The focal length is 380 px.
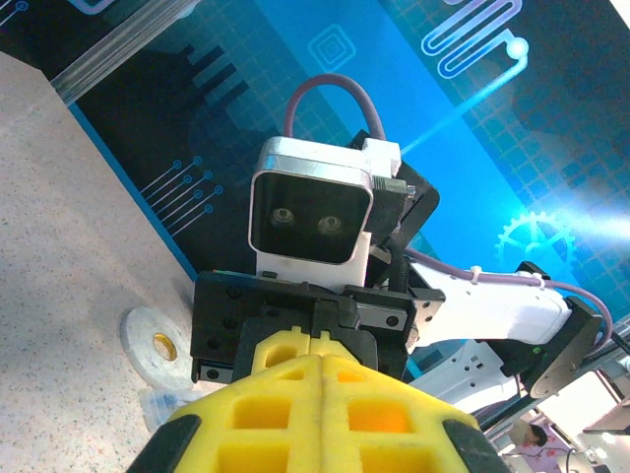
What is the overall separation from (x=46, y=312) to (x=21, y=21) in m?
0.523

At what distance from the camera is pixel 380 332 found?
18.4 cm

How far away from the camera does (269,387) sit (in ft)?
0.242

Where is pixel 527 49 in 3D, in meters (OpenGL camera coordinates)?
(0.402, 0.352, -0.718)

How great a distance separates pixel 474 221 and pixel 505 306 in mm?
438

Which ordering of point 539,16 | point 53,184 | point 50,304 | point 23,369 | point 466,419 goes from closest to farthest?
point 466,419 → point 23,369 → point 50,304 → point 53,184 → point 539,16

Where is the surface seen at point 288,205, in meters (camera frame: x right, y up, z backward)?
(-0.009, 0.011, -0.137)

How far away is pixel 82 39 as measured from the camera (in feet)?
2.341

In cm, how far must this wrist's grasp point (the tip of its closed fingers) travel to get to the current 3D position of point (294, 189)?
6.4

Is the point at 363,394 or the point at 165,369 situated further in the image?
the point at 165,369

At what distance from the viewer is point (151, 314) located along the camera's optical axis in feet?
1.689

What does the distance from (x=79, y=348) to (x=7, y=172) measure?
9.50 inches

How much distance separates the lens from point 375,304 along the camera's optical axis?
0.183 m

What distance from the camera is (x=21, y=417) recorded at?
0.967 ft

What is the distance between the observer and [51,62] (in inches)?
28.10

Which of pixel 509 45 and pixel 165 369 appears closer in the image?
pixel 165 369

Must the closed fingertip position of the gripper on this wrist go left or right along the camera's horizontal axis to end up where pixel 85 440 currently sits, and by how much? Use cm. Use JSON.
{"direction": "left", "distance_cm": 19.9}

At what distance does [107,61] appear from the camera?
0.754 meters

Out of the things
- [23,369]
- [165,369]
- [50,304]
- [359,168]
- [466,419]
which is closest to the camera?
[466,419]

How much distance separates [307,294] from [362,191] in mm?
58

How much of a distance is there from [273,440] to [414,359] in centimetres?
73.7

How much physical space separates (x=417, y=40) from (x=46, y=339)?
0.755 meters

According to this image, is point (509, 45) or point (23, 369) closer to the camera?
point (23, 369)

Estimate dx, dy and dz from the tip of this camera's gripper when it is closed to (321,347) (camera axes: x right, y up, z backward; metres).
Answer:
(0.001, -0.008, -0.051)

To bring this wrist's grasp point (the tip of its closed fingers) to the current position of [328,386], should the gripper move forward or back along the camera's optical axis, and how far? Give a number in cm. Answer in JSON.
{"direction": "back", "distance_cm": 1.9}

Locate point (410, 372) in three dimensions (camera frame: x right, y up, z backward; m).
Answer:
(0.185, -0.264, -0.736)

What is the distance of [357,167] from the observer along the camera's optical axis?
13.6 cm
